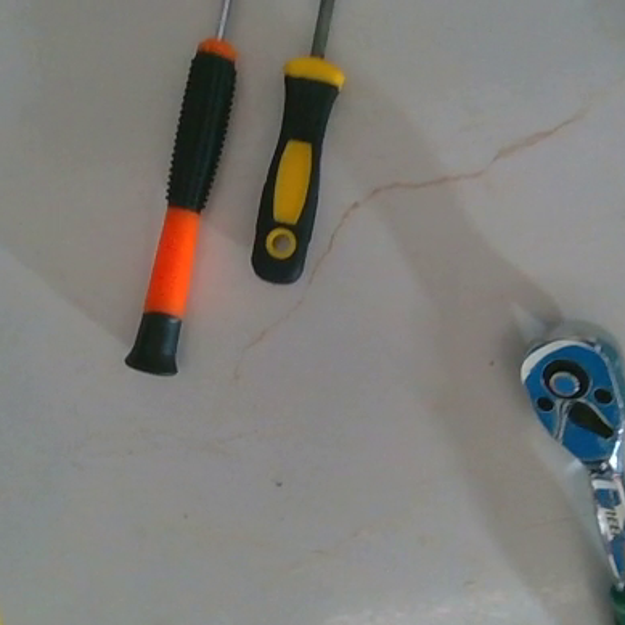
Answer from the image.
Input: To get the orange-and-black-handled screwdriver at (214, 73) out of the picture by the longest sideways route, do I slide it right or left?
[A] left [B] right
Output: B
Input: Approaching the black-and-yellow screwdriver at (314, 84) to sweep it apart from the orange-and-black-handled screwdriver at (214, 73): come at it from the left or right, in camera terms?
[A] left [B] right
Output: A
